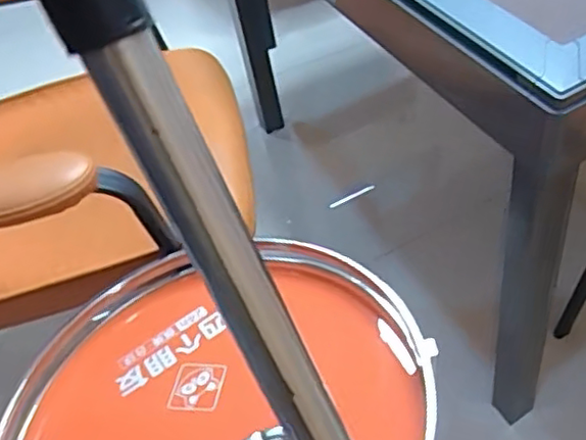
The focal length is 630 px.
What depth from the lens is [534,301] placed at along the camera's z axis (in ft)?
3.744

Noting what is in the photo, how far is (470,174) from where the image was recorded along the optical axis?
2599 mm

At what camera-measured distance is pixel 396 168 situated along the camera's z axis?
2690mm

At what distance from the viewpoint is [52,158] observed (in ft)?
2.587

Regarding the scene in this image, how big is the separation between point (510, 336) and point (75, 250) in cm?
78.3

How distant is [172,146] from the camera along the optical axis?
0.235 meters

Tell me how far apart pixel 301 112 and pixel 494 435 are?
4.908ft

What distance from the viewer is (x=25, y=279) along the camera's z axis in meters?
0.960

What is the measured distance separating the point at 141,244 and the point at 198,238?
2.223 ft

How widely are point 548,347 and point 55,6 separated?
1.256 m

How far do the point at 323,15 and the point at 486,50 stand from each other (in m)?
1.587

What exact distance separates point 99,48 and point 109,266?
0.747 m

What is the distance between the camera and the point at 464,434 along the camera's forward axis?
3.940 feet

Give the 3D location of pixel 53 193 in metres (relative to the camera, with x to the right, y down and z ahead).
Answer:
(-0.267, -0.035, 0.789)

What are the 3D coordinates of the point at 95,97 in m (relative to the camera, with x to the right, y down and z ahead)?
(-0.378, -0.247, 1.314)

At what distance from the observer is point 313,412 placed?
0.976 feet

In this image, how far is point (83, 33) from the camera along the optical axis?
22.0 centimetres

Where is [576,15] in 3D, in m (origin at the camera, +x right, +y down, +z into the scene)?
(0.353, -0.256, 0.719)
